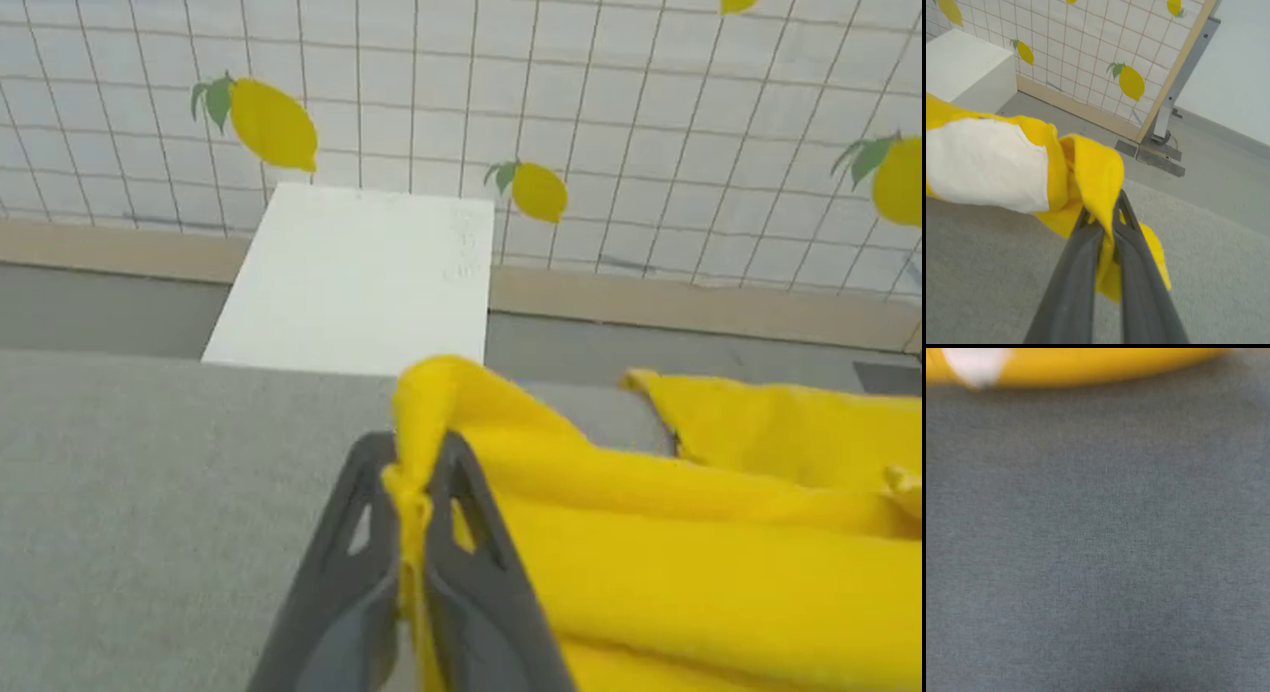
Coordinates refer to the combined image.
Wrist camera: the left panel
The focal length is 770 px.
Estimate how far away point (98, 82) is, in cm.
70.4
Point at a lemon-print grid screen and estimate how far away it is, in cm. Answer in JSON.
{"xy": [402, 52], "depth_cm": 65.4}
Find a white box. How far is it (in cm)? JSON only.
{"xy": [352, 280], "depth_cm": 66.8}
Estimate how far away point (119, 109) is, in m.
0.72
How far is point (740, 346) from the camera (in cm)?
82.4
